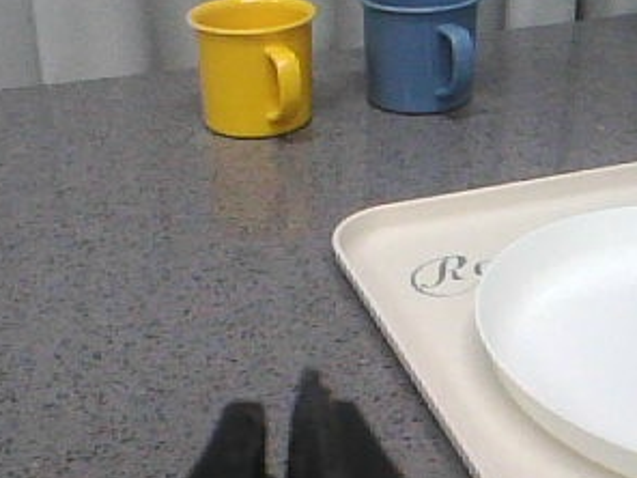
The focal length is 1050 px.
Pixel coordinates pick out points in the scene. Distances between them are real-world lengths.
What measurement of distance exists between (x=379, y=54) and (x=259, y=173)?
124 mm

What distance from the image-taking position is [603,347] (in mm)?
414

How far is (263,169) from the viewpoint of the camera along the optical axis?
23.35 inches

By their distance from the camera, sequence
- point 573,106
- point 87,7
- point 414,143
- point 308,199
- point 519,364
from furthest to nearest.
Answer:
point 87,7, point 573,106, point 414,143, point 308,199, point 519,364

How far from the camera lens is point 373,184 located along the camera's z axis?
57.0 centimetres

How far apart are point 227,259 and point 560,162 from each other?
205mm

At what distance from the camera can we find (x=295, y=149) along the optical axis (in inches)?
24.28

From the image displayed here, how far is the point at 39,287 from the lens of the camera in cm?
48.2

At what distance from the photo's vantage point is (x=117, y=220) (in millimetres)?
541

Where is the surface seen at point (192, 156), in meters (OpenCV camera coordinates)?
(-0.073, -0.048, 0.613)

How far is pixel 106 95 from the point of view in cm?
71.6

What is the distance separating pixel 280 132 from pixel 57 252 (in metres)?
0.176

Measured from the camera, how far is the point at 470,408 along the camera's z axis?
385 millimetres

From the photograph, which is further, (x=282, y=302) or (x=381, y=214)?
(x=381, y=214)

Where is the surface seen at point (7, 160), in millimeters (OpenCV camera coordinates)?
(-184, -46, 621)

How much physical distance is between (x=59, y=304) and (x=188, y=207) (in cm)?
10.6

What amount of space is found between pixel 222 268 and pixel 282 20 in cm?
21.7

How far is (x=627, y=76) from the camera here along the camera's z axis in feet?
2.320

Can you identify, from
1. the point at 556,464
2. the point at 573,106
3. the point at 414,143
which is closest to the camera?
the point at 556,464

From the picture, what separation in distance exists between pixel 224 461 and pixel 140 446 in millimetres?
279

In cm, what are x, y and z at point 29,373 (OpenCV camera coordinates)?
(-11.5, 5.3, 41.8)

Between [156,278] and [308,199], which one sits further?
[308,199]

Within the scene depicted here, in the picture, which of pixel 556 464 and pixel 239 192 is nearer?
pixel 556 464
